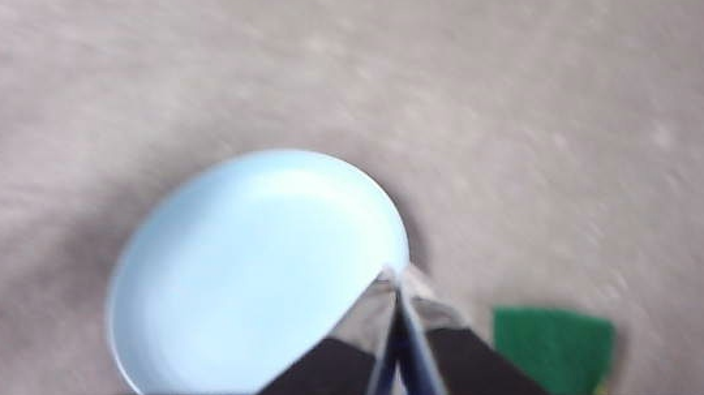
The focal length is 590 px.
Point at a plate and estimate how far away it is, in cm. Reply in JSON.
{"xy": [253, 263], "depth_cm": 41.7}
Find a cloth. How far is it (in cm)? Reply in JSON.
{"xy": [556, 350], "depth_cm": 31.7}
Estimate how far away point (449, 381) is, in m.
0.083
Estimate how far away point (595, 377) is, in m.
0.315
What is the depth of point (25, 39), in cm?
64.0
